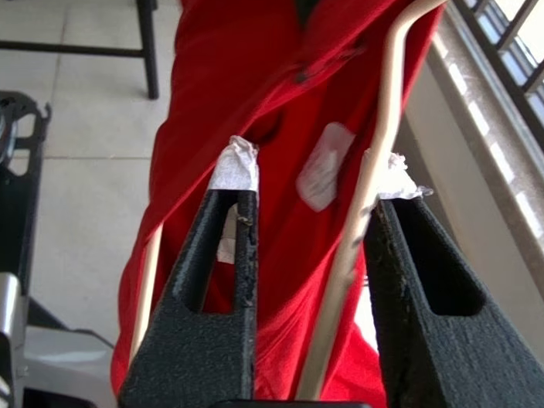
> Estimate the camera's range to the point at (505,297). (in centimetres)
91.1 centimetres
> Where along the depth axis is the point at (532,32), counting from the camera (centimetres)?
100.5 centimetres
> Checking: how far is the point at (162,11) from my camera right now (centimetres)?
150.7 centimetres
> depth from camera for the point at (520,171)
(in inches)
36.4 inches
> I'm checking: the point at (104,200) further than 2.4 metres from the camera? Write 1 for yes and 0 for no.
0
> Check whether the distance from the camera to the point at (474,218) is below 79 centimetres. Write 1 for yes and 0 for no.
0
